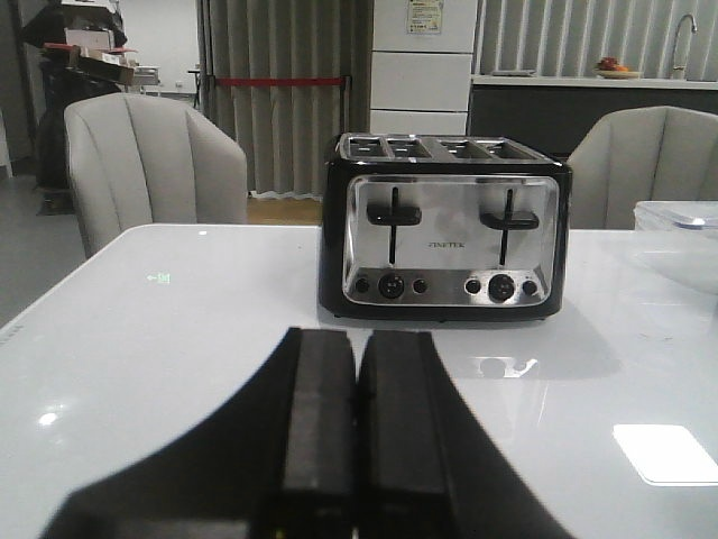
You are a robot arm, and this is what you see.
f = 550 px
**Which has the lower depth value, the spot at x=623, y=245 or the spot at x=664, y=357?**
the spot at x=664, y=357

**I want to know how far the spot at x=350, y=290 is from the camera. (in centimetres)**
57.0 cm

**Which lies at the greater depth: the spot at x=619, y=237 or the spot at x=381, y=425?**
the spot at x=619, y=237

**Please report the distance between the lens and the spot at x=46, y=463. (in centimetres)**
37.9 cm

